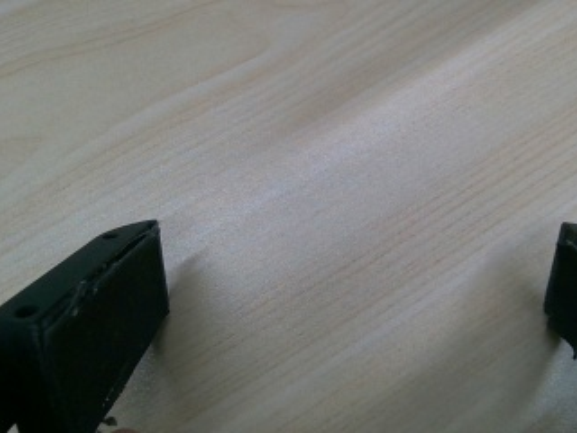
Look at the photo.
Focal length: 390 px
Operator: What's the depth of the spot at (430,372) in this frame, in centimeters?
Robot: Around 9.3 cm.
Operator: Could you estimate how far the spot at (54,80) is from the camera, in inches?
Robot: Looks like 5.2 in.
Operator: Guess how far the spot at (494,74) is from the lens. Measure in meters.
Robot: Somewhere near 0.121 m.
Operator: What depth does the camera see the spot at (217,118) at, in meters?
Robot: Maybe 0.122 m.
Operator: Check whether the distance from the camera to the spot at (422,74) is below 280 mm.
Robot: Yes.
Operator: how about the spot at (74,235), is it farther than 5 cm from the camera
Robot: Yes.
